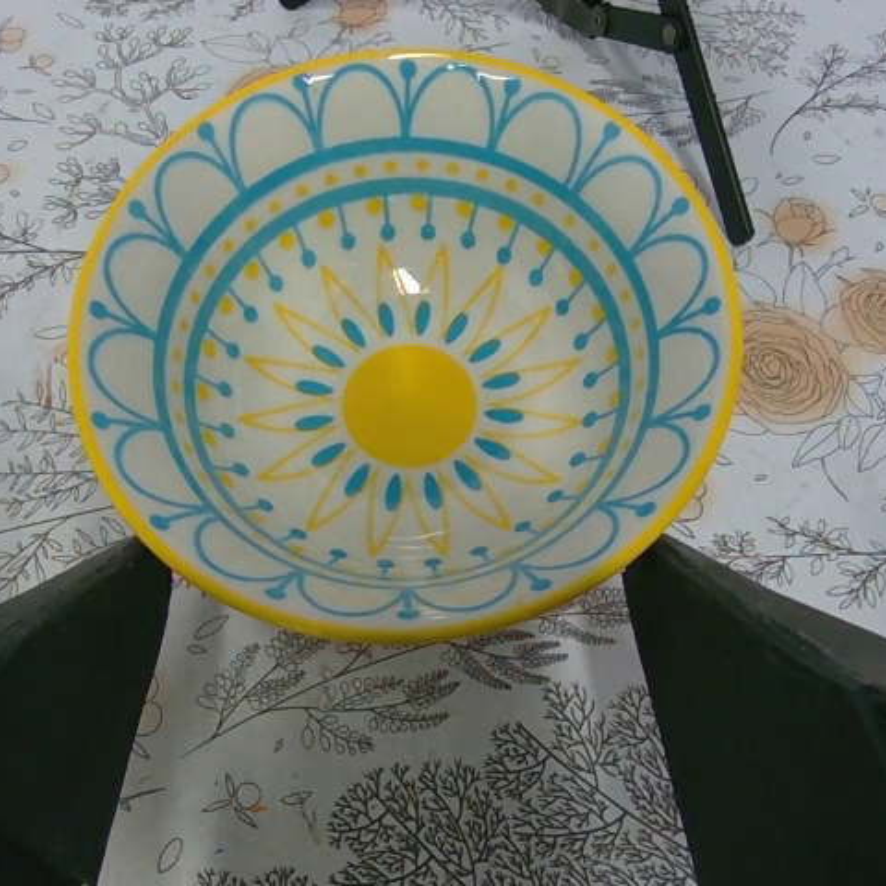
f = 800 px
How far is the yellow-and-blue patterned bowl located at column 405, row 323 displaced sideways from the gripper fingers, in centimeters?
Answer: right by 0.2 centimeters
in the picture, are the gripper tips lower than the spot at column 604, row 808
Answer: no
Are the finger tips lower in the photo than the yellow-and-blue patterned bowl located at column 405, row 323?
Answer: yes
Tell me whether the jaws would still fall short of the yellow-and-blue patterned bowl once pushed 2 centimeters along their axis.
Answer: yes
